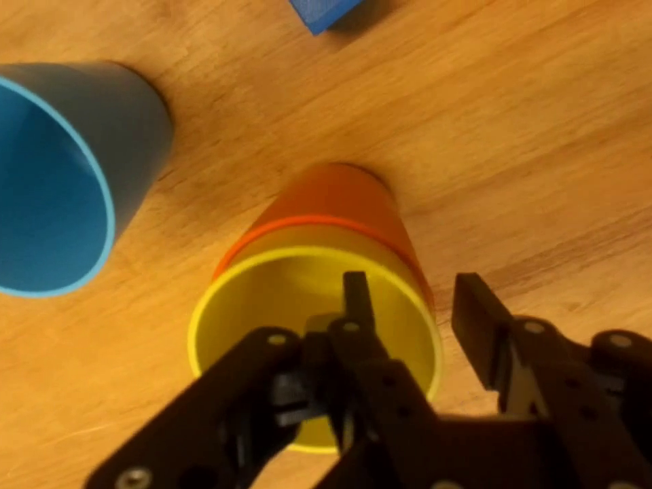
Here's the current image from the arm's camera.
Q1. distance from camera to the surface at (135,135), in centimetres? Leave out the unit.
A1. 18.4

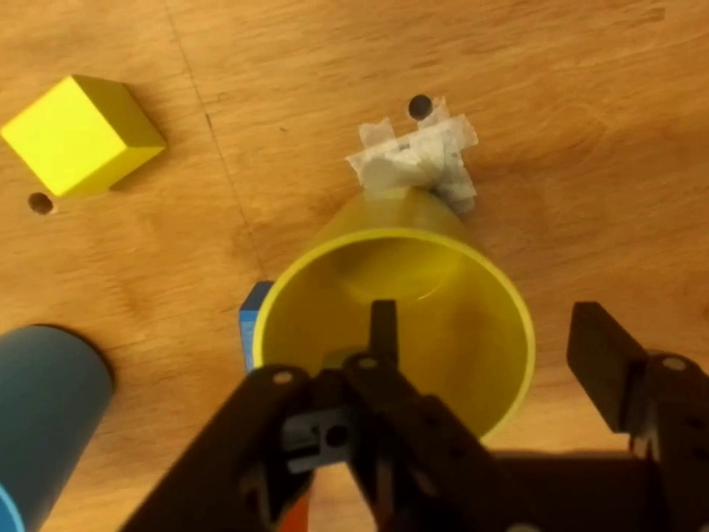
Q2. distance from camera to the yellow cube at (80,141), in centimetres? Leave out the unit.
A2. 18.9

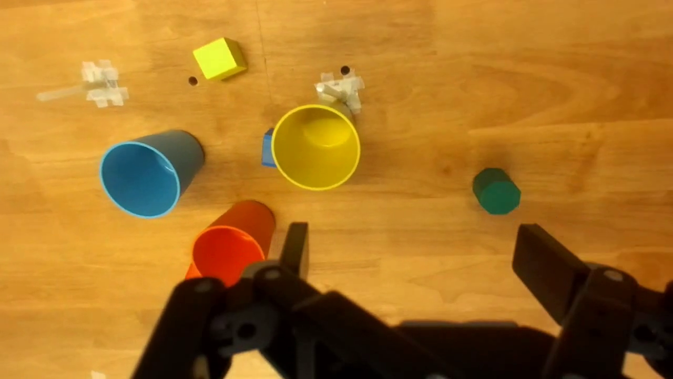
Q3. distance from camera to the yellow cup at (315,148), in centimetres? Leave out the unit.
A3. 40.6

